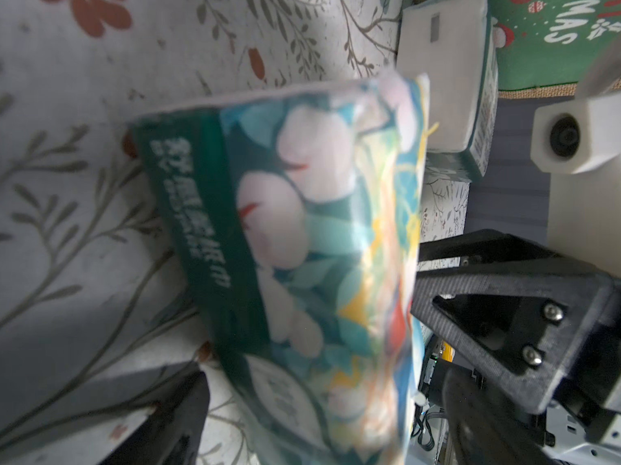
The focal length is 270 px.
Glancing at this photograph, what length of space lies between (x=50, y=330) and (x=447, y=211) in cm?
44.6

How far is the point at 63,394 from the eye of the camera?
0.07 meters

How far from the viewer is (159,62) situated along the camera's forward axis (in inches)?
2.90

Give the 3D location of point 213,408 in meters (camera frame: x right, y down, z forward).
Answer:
(-0.036, 0.062, 0.106)

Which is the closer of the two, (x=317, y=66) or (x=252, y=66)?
(x=252, y=66)

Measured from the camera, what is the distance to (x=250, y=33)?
0.309ft

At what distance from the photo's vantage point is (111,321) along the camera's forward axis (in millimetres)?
74

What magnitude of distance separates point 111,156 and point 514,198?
69.8 cm

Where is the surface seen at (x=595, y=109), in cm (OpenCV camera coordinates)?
(12.2, -5.0, 11.0)

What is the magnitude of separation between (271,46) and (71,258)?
8.9 centimetres

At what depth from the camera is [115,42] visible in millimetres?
66

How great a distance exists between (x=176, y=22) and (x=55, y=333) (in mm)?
78

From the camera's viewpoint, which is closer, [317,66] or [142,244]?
[142,244]

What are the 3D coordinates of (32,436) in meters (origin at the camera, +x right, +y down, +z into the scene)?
(-0.062, 0.043, 0.065)

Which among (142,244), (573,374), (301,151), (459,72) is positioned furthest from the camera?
(459,72)

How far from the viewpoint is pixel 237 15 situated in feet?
0.29

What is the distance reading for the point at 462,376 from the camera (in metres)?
0.09

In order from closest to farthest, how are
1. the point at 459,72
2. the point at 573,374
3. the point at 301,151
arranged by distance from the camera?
the point at 301,151 → the point at 573,374 → the point at 459,72

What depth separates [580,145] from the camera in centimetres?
11.8

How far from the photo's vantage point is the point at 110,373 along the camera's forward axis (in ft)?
0.25

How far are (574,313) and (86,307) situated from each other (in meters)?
0.16

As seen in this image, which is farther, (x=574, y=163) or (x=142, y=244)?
(x=574, y=163)

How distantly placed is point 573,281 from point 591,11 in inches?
7.99
